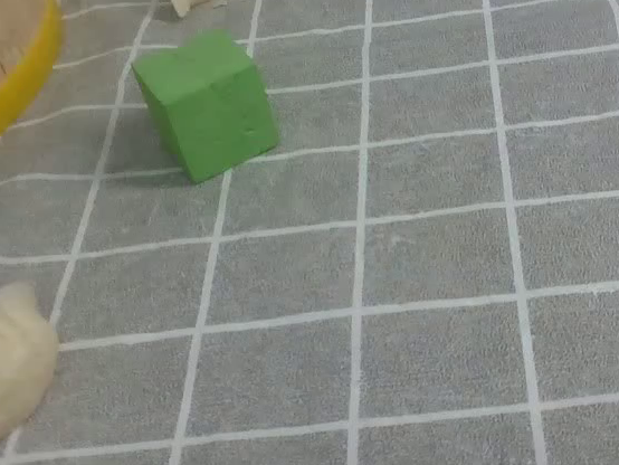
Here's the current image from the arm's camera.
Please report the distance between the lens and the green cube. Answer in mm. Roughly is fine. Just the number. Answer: 337
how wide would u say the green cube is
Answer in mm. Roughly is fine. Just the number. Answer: 38
